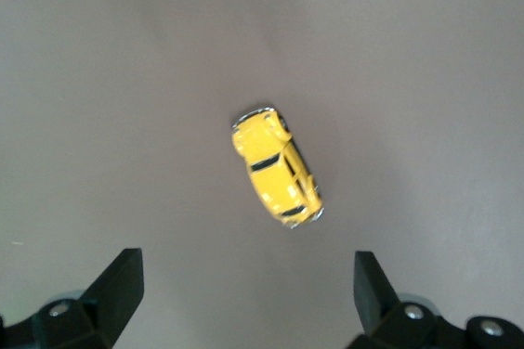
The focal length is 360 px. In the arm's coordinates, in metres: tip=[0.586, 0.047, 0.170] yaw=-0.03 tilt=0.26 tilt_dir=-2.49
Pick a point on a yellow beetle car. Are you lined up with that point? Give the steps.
Yellow beetle car: pixel (284, 184)
Spot straight below the gripper: (299, 143)
Error right in the picture ≈ -0.007 m
Error up in the picture ≈ -0.024 m
Picture right, in the arm's axes = (cos(yaw), sin(yaw)) = (cos(-0.03), sin(-0.03)) = (1.000, -0.030)
Picture up, in the arm's axes = (-sin(yaw), cos(yaw)) = (0.030, 1.000)
Move = error right × picture right + error up × picture up = -0.007 × (1.000, -0.030) + (-0.024) × (0.030, 1.000) = (-0.008, -0.024) m
New position = tip + move = (0.586, 0.047) + (-0.008, -0.024) = (0.578, 0.023) m
Length of the move = √((-0.008)² + (-0.024)²) = 0.025 m
Lined up (within 0.02 m)? 0.025 ≥ 0.02, so no
